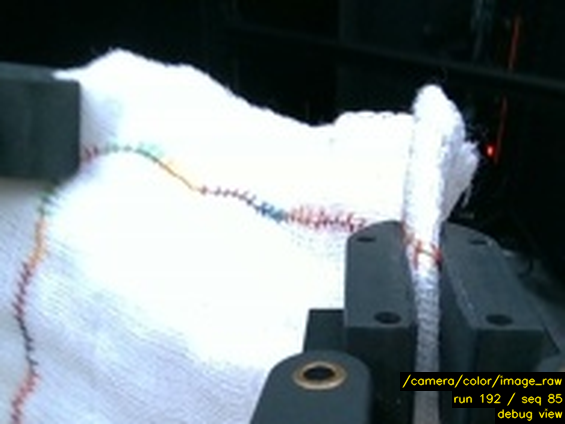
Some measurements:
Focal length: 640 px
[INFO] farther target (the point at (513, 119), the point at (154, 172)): The point at (513, 119).
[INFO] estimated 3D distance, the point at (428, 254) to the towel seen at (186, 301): 6.6 cm.
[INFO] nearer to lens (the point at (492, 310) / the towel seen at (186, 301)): The point at (492, 310).
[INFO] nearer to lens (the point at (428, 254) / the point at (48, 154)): The point at (428, 254).
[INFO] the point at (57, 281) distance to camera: 16.1 cm.
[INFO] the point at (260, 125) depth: 16.6 cm.
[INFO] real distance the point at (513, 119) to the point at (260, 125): 189.4 cm.
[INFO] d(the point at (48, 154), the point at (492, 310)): 11.3 cm.
